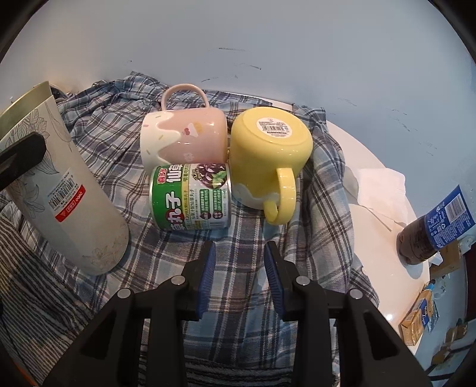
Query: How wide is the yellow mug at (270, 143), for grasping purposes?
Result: It measures about 7.0 centimeters.
